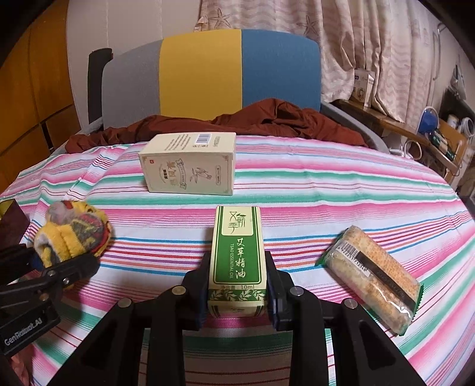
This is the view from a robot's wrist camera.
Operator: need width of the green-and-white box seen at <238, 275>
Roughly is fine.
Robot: Just about 0.03 meters.
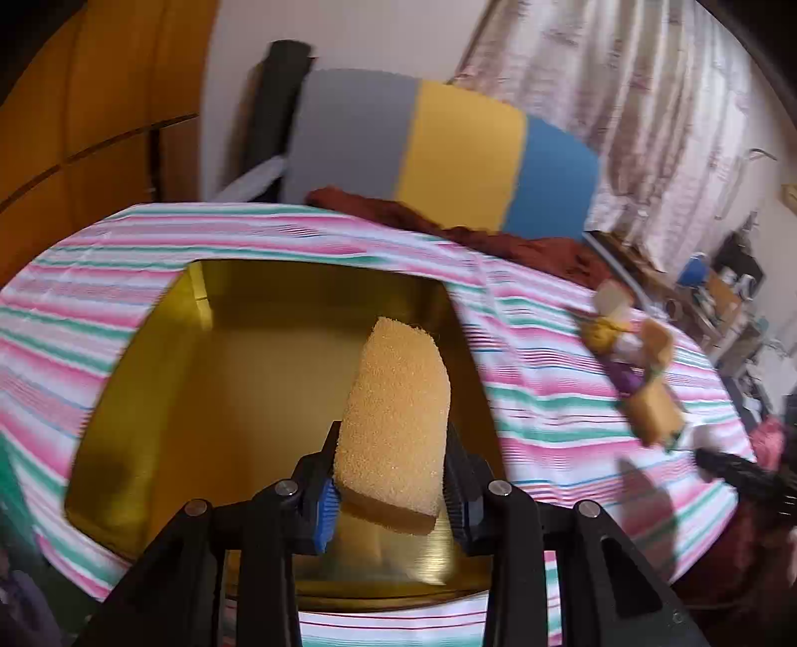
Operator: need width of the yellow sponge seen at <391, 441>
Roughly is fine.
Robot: Just about 0.03 meters.
